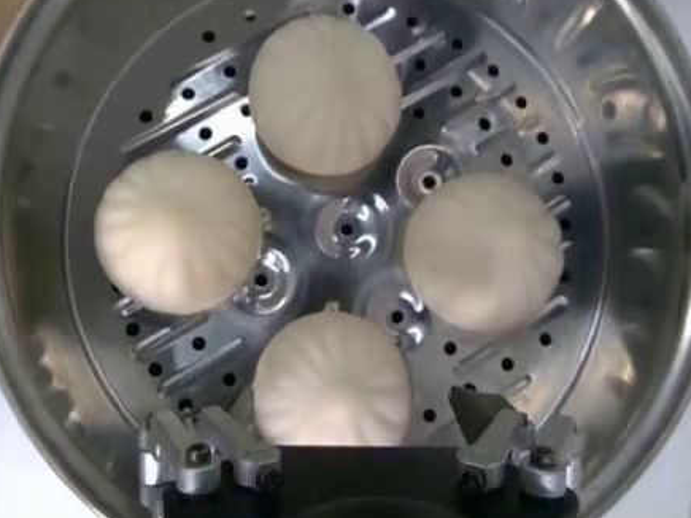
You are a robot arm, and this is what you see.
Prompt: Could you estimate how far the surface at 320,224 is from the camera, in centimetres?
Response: 26.9 centimetres.

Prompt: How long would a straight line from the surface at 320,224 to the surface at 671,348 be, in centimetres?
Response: 16.4 centimetres.

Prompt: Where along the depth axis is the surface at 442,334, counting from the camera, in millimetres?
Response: 268 millimetres.

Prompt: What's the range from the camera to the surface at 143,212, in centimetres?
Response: 21.6 centimetres.

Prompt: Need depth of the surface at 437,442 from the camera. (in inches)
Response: 10.3 inches.

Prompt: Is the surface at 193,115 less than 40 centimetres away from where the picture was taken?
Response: Yes.

